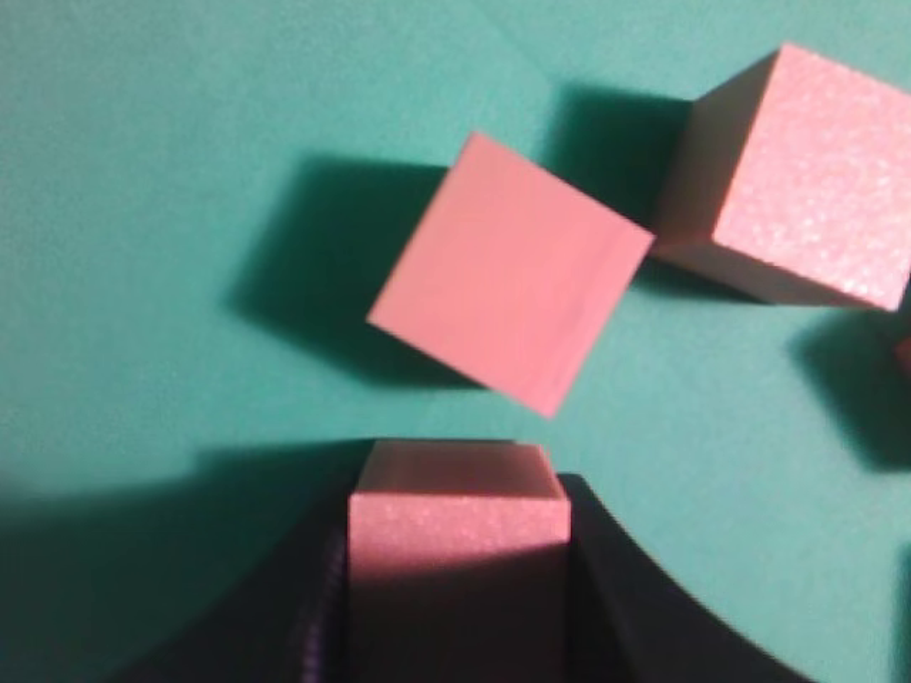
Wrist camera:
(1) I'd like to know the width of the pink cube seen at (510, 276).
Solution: 3.0 cm
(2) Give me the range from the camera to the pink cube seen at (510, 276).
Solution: 9.9 cm
